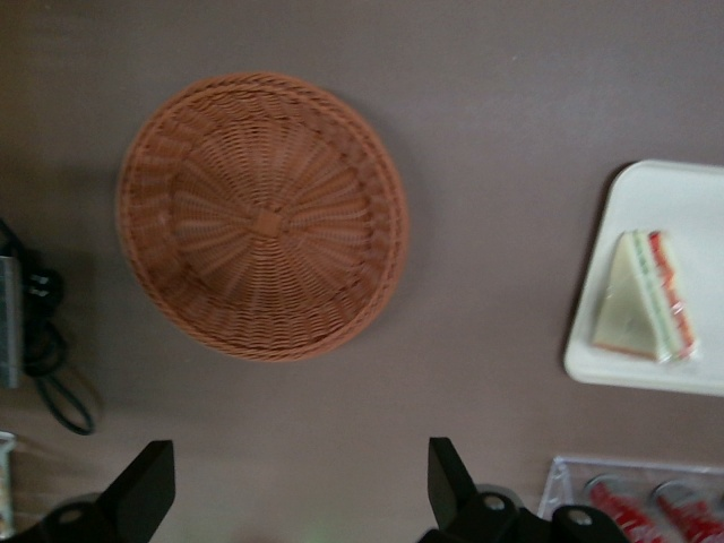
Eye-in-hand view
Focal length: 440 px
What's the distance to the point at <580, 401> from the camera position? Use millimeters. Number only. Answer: 557
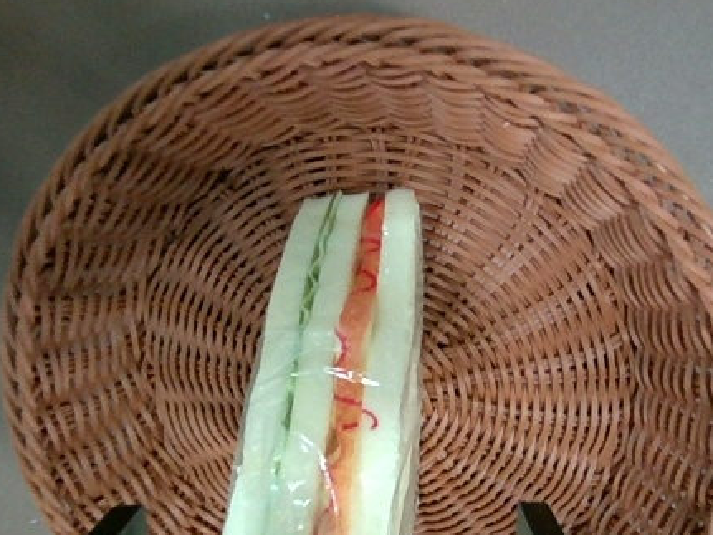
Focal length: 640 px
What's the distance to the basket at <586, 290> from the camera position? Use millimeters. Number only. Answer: 247
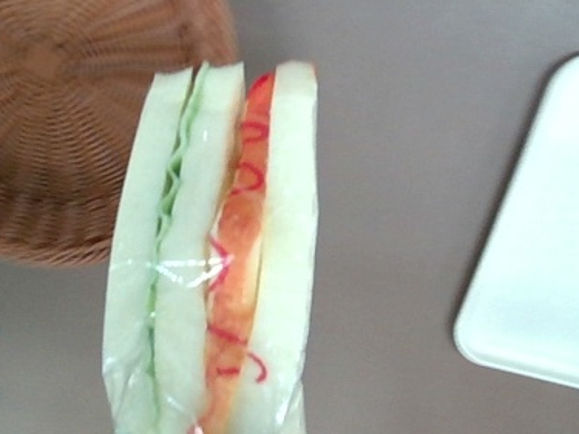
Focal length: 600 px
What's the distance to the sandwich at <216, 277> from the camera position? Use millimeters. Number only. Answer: 133
